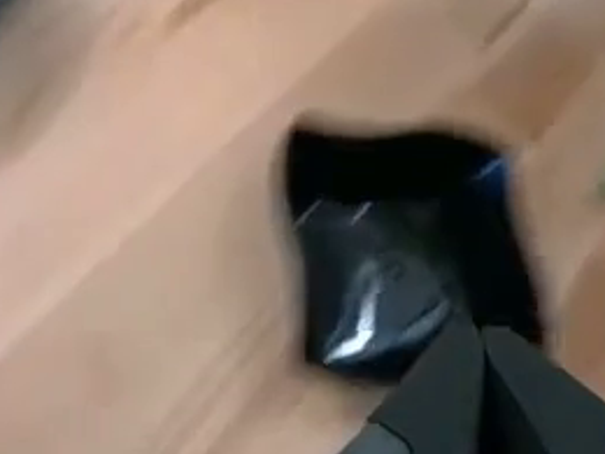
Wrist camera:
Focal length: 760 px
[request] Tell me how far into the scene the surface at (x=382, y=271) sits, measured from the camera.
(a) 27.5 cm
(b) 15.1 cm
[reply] (a)
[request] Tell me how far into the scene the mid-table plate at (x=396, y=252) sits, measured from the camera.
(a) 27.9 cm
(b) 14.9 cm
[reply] (a)
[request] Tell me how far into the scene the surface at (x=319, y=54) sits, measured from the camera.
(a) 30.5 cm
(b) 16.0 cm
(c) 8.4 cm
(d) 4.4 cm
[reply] (a)
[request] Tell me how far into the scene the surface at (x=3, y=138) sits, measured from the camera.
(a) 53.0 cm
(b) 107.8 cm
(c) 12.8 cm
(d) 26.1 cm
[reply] (d)
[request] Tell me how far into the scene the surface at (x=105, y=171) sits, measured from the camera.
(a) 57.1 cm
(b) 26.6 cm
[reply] (b)
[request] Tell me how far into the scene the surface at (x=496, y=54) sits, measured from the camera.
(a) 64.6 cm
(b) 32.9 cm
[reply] (b)
